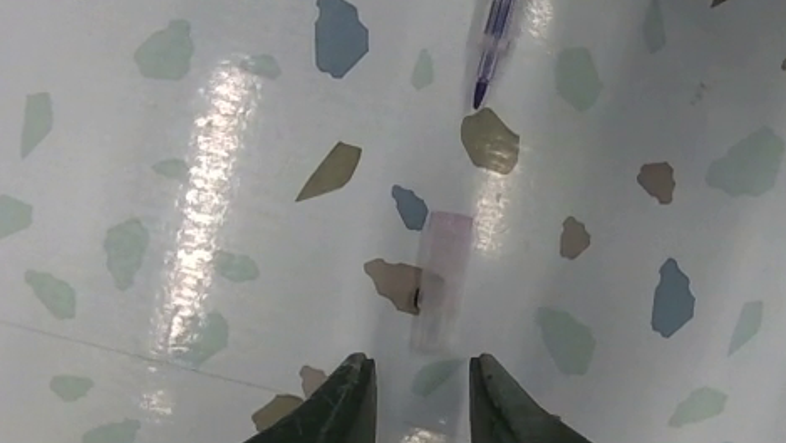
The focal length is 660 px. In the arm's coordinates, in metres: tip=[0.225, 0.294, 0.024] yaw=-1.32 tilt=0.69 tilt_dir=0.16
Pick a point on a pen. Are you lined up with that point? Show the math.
Pen: pixel (496, 37)
Spot straight below the gripper: (415, 349)
Offset right in the image ≈ 0.018 m
Offset up in the image ≈ 0.074 m
Image right, in the arm's axes = (cos(yaw), sin(yaw)) = (cos(-1.32), sin(-1.32)) = (0.248, -0.969)
Image up, in the arm's axes = (-sin(yaw), cos(yaw)) = (0.969, 0.248)
Move = offset right × image right + offset up × image up = 0.018 × (0.248, -0.969) + 0.074 × (0.969, 0.248) = (0.076, 0.001) m
New position = tip + move = (0.225, 0.294) + (0.076, 0.001) = (0.301, 0.295) m
Length of the move = √(0.076² + 0.001²) = 0.076 m
Lined up (within 0.02 m)? 0.076 ≥ 0.02, so no
